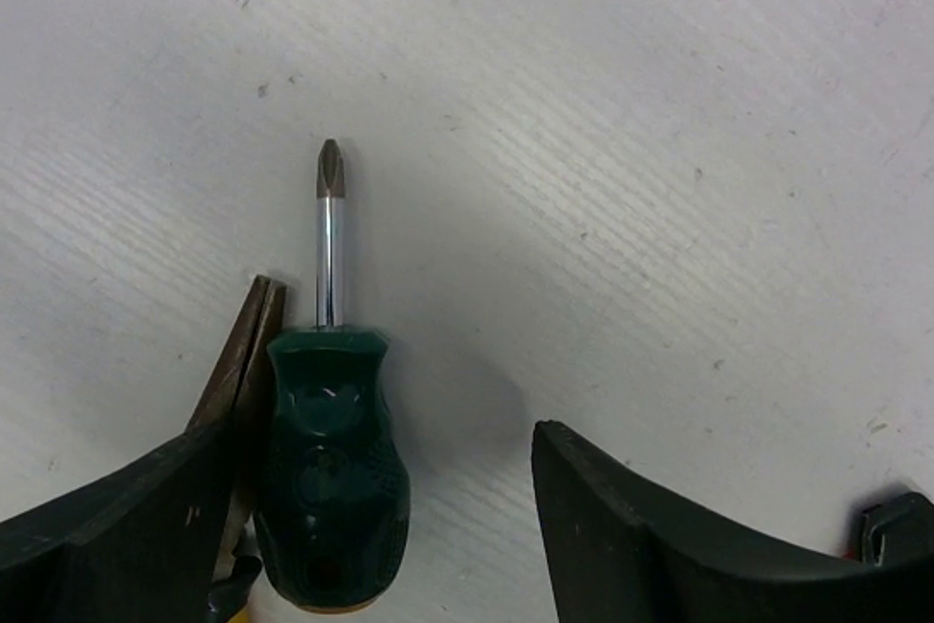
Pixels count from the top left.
**In this image, should the gripper shift left or right to narrow the gap between itself and the pliers at <239, 362>?**
left

**Vertically in the image, from the pliers at <239, 362> to the screwdriver at <331, 475>: up or down?**
down

